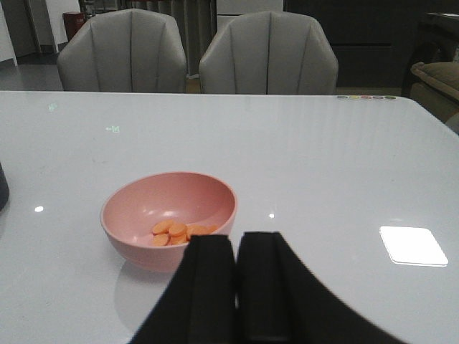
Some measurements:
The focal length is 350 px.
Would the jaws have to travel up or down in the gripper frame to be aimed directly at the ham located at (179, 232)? Down
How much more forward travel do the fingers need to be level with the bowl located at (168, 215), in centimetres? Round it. About 27 centimetres
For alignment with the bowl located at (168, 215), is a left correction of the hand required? Yes
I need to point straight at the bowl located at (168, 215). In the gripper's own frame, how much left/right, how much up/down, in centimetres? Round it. Left 7 centimetres, then down 13 centimetres
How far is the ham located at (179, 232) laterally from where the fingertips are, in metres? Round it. Left 0.06 metres
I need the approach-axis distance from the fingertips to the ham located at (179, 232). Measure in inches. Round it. About 9 inches
